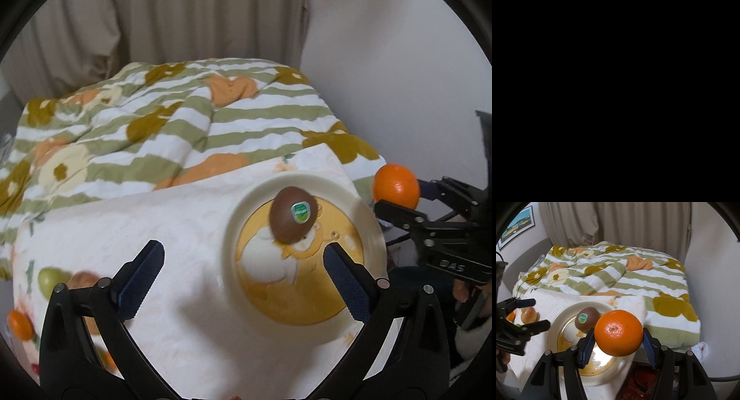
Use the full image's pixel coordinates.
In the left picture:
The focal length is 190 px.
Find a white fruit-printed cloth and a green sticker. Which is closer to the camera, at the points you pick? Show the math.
White fruit-printed cloth: pixel (173, 240), depth ≈ 20.6 cm
Green sticker: pixel (293, 214), depth ≈ 18.3 cm
Comparison: 18.3 < 20.6
Answer: green sticker
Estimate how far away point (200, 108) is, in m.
0.571
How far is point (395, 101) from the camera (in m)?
0.478
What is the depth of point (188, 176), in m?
0.452
